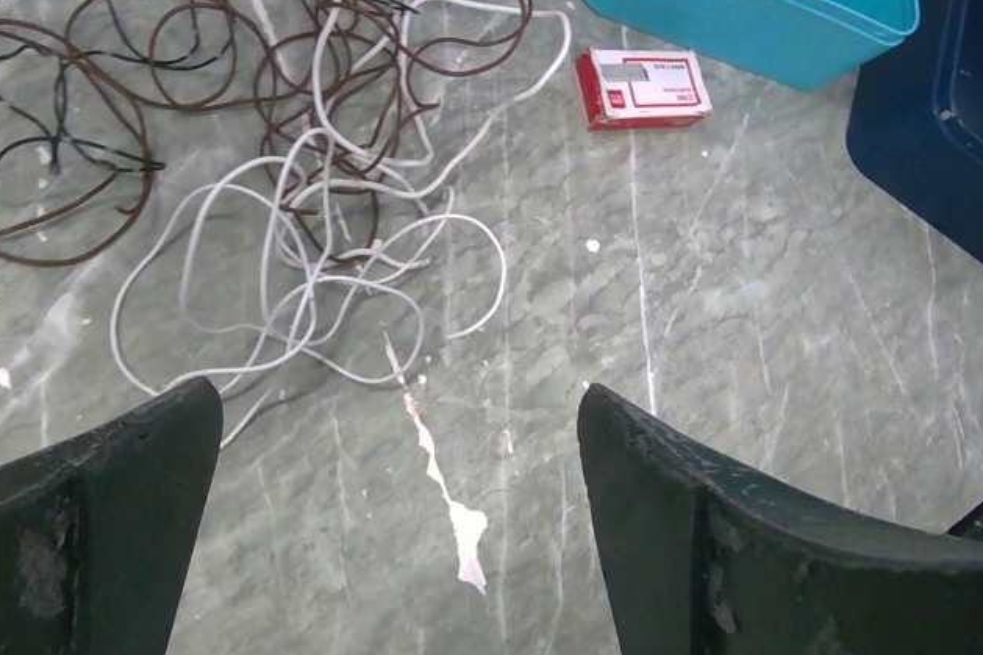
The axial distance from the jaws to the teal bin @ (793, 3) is 25.6 centimeters.
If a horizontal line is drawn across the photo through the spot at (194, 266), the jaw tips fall below it.
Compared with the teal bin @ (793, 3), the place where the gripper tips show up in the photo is lower.
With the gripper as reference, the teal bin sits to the right.
